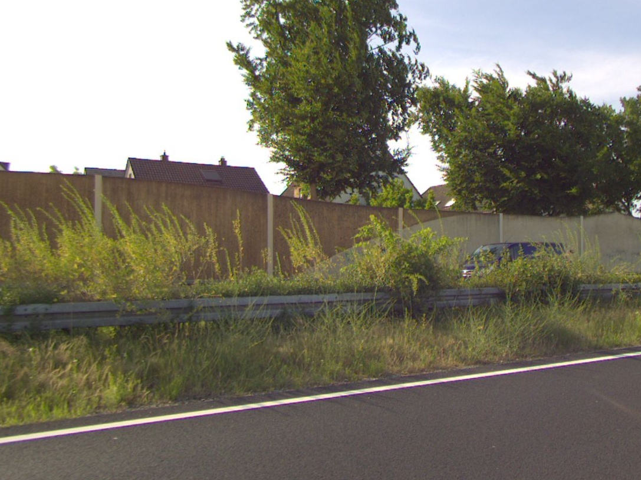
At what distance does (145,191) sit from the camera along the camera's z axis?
19.8 m

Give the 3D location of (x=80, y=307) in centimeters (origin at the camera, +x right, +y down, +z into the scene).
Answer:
(-296, 81, 734)

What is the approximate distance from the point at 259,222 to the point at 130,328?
1431cm

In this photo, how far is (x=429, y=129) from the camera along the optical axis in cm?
3984

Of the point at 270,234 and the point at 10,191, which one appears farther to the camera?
the point at 270,234

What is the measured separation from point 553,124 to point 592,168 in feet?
29.1

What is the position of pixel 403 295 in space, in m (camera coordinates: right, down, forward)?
(1.34, 0.86, 9.31)

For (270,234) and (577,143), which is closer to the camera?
(270,234)

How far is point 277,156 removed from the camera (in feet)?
93.1

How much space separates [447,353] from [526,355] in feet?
3.39

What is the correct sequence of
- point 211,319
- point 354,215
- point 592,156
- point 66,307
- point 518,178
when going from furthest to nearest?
point 518,178
point 592,156
point 354,215
point 211,319
point 66,307

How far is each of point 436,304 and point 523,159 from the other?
82.6 feet

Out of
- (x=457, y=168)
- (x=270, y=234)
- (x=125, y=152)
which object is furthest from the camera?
(x=125, y=152)

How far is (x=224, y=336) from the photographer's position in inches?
298

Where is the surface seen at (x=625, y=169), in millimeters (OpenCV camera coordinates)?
(21800, -4845, 40461)

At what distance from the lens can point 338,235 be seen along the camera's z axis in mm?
23358

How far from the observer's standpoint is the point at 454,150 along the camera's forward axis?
38007 millimetres

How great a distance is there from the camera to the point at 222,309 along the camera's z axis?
8.15m

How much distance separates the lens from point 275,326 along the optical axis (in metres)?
8.37

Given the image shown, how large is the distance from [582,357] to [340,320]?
323cm

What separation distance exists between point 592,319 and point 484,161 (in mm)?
25670

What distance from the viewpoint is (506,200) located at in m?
34.2

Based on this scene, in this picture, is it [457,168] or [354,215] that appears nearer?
[354,215]
